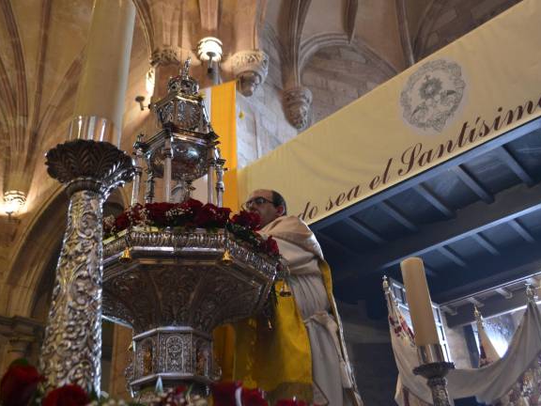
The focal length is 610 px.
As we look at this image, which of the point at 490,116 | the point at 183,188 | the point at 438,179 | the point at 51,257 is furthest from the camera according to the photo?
the point at 51,257

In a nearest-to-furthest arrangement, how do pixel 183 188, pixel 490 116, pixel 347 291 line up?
pixel 183 188, pixel 490 116, pixel 347 291

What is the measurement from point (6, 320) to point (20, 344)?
1.23 feet

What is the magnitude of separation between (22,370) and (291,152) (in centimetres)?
453

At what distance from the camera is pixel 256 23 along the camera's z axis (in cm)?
705

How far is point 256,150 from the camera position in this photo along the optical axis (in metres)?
6.62

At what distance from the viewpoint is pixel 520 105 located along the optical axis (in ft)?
13.4

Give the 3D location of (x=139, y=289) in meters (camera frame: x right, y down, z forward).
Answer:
(-0.50, 0.33, 2.30)

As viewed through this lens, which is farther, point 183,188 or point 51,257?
point 51,257

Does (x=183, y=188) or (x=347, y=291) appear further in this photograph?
(x=347, y=291)

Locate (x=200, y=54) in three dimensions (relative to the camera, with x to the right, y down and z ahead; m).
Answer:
(-0.75, -1.60, 6.54)

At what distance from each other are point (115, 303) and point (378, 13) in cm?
824

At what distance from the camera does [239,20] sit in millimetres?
6946

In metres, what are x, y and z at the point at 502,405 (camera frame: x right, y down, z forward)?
(1.92, 1.67, 5.11)

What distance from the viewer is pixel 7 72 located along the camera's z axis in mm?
9029

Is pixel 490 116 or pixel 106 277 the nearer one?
pixel 106 277

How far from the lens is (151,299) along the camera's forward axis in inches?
90.8

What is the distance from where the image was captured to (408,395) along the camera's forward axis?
202 inches

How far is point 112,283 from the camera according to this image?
2.30 metres

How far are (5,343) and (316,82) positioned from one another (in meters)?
5.49

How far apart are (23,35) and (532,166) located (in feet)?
24.2

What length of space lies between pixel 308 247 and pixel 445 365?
799mm

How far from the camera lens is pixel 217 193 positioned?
328cm
